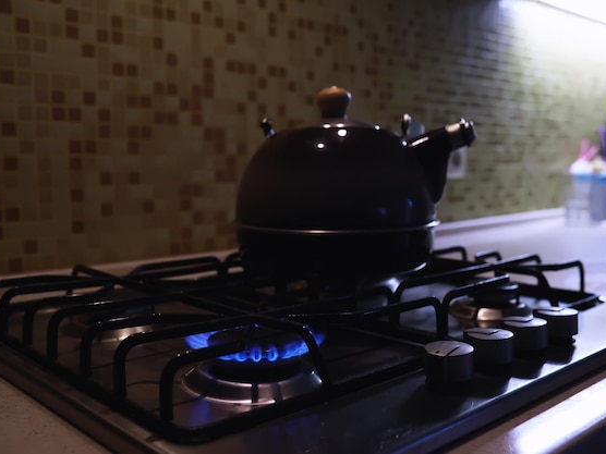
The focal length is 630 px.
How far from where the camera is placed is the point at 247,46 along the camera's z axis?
3.38 feet

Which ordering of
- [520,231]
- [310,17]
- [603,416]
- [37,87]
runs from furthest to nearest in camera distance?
[520,231] > [310,17] > [37,87] > [603,416]

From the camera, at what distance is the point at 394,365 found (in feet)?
1.65

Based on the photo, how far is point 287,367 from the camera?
1.60ft

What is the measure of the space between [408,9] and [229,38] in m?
0.48

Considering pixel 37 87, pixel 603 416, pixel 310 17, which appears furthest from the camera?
pixel 310 17

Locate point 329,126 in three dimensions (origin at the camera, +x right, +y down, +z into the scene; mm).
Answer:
(30, -113, 708)

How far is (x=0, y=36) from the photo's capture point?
0.77 metres

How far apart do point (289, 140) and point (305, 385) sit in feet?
1.06

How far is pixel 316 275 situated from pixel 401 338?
0.12 metres

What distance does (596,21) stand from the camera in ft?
6.87

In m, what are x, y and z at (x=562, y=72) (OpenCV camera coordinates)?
(0.80, -0.48, 1.95)

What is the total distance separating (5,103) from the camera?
2.57ft

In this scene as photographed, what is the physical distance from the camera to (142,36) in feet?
2.95

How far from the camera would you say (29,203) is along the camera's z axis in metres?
0.81

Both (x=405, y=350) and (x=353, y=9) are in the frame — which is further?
(x=353, y=9)

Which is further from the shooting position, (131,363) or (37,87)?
(37,87)

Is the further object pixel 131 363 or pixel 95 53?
pixel 95 53

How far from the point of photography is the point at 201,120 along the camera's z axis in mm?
979

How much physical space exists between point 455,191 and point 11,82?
3.28 ft

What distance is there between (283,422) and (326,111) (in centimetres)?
45

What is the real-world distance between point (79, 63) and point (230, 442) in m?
0.63

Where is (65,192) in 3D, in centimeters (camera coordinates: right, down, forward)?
(-32, -5, 84)
